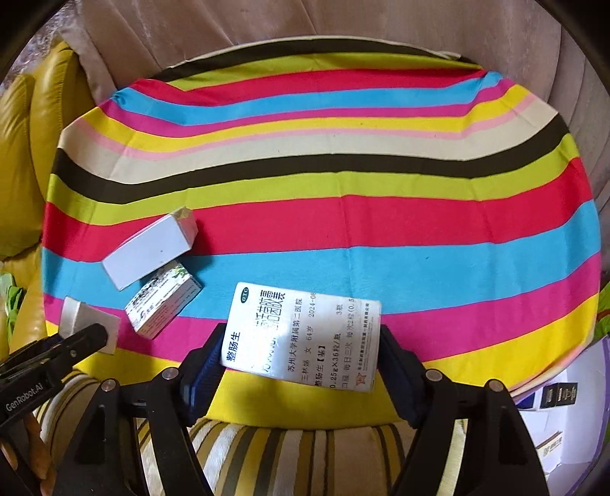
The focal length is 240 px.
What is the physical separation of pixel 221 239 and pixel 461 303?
0.771ft

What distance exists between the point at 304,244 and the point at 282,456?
0.173 metres

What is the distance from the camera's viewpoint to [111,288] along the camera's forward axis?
212 millimetres

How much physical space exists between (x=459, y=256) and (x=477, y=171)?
0.169 meters

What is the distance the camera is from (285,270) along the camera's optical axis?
203 mm

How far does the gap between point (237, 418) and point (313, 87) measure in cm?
54.5

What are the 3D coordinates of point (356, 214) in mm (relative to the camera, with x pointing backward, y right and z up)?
(-228, 55, 49)

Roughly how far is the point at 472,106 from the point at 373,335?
0.486 metres

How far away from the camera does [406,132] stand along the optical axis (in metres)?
0.308

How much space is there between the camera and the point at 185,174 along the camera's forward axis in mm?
301

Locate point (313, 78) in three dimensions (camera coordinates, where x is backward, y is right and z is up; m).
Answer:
(-0.382, 0.026, 0.391)

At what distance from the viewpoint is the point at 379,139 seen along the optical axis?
0.982ft

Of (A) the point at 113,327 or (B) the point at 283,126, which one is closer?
(A) the point at 113,327

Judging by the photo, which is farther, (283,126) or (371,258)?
(283,126)

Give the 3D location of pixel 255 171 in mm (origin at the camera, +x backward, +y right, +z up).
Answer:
(-279, -58, 116)

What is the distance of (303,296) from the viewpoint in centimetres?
10.2

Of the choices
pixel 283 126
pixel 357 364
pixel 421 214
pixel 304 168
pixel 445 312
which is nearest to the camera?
pixel 357 364

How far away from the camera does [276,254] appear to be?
212 mm

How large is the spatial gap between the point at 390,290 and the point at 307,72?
474mm

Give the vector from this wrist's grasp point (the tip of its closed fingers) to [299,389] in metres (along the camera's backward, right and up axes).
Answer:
(-0.023, -0.002, -0.054)

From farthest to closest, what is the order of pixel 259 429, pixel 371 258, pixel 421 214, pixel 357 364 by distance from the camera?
pixel 421 214 → pixel 371 258 → pixel 259 429 → pixel 357 364

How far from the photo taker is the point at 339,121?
33.6 cm

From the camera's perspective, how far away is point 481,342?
14.9 centimetres

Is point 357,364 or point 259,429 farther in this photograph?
point 259,429

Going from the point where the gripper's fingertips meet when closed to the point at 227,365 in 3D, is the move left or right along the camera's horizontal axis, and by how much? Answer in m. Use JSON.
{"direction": "left", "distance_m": 0.032}

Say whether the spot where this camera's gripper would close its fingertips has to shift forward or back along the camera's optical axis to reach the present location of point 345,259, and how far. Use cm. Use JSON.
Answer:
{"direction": "forward", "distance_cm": 7.4}

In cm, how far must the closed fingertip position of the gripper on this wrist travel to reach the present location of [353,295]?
7.1
